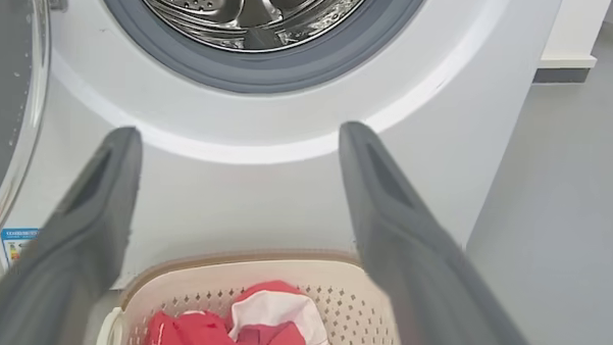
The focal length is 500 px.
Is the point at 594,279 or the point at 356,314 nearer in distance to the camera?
the point at 356,314

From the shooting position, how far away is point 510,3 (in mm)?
502

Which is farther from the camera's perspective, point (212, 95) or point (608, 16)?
point (608, 16)

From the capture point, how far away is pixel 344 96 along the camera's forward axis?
1.819ft

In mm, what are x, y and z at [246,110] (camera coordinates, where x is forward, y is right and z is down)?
(539, -66, -68)

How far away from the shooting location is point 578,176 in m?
1.03

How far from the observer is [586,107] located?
126.0 cm

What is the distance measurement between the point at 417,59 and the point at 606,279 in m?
0.53

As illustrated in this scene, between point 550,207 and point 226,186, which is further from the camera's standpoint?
point 550,207

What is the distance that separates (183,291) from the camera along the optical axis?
1.850ft

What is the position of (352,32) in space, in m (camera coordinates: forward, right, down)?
(0.525, 0.049, -0.150)

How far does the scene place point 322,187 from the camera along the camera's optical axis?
0.61 m

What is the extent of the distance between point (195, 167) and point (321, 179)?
5.88 inches

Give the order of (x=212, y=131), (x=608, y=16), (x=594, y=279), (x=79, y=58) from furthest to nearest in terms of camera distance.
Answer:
1. (x=608, y=16)
2. (x=594, y=279)
3. (x=212, y=131)
4. (x=79, y=58)

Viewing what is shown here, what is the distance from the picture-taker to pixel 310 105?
0.55 metres

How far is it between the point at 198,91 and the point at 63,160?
0.16 m

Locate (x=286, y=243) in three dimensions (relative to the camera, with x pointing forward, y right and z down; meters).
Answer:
(0.658, -0.028, 0.088)

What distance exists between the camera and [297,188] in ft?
1.98

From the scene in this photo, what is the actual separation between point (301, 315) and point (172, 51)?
32.8 cm

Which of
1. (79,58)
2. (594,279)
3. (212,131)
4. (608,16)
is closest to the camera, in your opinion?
(79,58)

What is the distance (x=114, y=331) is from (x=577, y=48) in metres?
1.34

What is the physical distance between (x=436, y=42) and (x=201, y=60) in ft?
0.82

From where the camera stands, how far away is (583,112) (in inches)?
48.59
